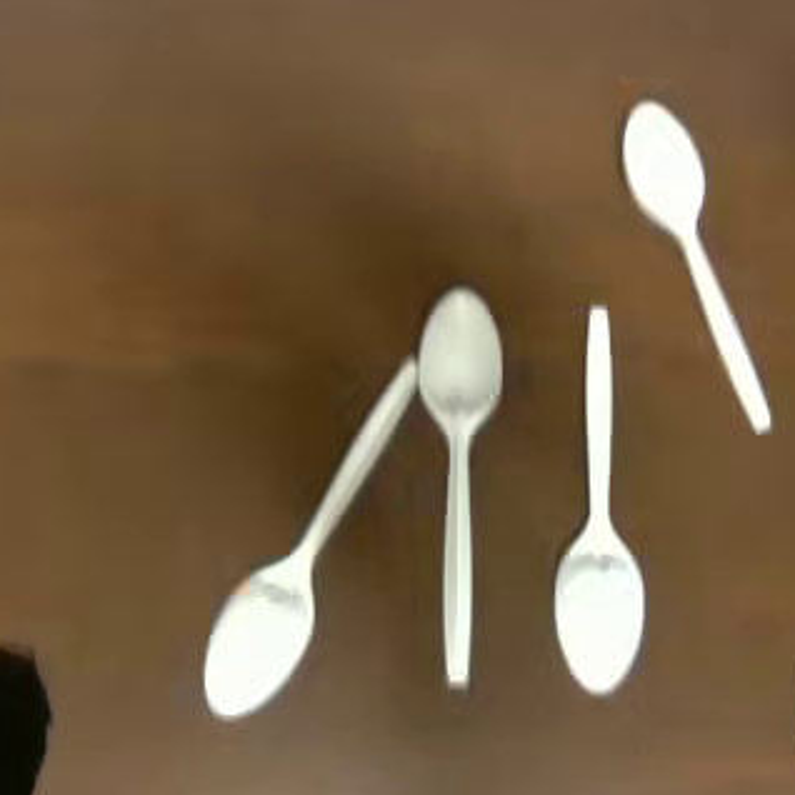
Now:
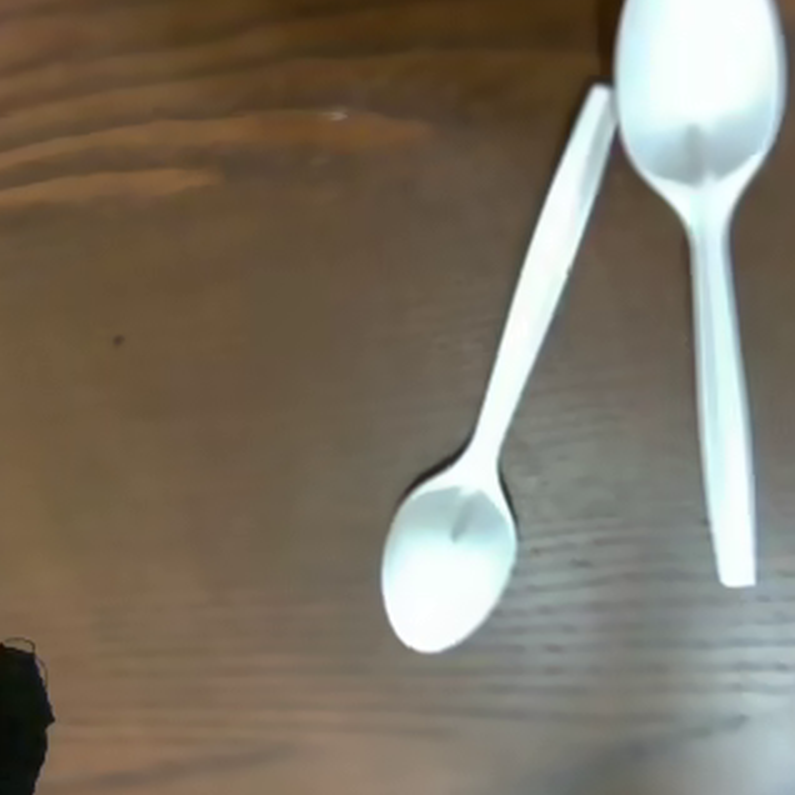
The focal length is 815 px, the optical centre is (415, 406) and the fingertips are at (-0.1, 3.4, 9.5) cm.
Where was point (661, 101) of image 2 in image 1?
[441, 368]
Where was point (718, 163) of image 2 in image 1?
[467, 406]
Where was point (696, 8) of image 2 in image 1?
[463, 328]
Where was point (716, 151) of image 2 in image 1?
[466, 399]
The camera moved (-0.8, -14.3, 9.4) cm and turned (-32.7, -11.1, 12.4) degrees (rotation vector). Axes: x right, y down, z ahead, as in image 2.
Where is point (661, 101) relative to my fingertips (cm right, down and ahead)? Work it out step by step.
In image 1: (441, 368)
Lens distortion: small
Corrected for the turn = (441, 368) rotated by (32.7, 11.1, -12.4) degrees = (559, -206)
Parallax in y = -206 - 101 = -307 px
Pixels from centre = -206 - 406 = -612 px
Depth = (focal length * move down - pixels from centre * move ahead) / parallax = (815 * (-14.3) - (-612) * 9.4) / (-307) = (-11654.5 - (-5752.8)) / (-307) = -5901.7 / (-307) = 19.2 cm
Right of the camera = (x - centre x) * depth / focal length = (661 - 415) * 19.2 / 815 = 5.8 cm
Down from the camera = (y - centre y) * depth / focal length = (101 - 406) * 19.2 / 815 = -7.2 cm
Offset = (right, down, depth) - fingertips = (5.8, -7.2, 19.2) - (-0.1, 3.4, 9.5) = (5.9, -10.6, 9.7) cm
Between the fingers? no
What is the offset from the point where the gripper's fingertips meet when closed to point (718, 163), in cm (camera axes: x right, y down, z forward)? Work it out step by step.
In image 1: (467, 406)
Lens distortion: small
Corrected for the turn = (467, 406) rotated by (32.7, 11.1, -12.4) degrees = (599, -160)
Parallax in y = -160 - 163 = -323 px
Pixels from centre = -160 - 406 = -566 px
Depth = (focal length * move down - pixels from centre * move ahead) / parallax = (815 * (-14.3) - (-566) * 9.4) / (-323) = (-11654.5 - (-5320.4)) / (-323) = -6334.1 / (-323) = 19.6 cm
Right of the camera = (x - centre x) * depth / focal length = (718 - 415) * 19.6 / 815 = 7.3 cm
Down from the camera = (y - centre y) * depth / focal length = (163 - 406) * 19.6 / 815 = -5.8 cm
Offset = (right, down, depth) - fingertips = (7.3, -5.8, 19.6) - (-0.1, 3.4, 9.5) = (7.4, -9.2, 10.1) cm
Between the fingers? no
